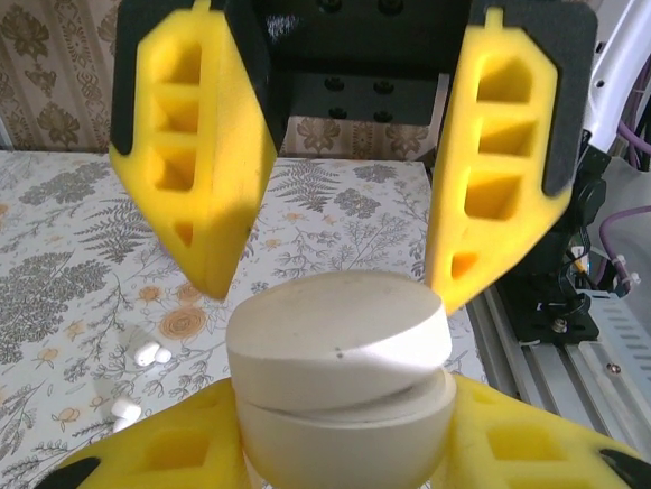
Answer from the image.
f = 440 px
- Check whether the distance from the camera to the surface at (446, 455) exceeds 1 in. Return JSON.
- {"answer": true}
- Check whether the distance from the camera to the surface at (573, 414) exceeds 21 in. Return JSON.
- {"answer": false}
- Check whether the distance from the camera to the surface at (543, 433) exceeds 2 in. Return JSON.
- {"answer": true}
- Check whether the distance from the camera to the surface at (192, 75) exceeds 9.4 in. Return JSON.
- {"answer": false}
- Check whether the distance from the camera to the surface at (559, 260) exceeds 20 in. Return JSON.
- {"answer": false}
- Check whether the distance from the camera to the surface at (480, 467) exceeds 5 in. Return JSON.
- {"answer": false}
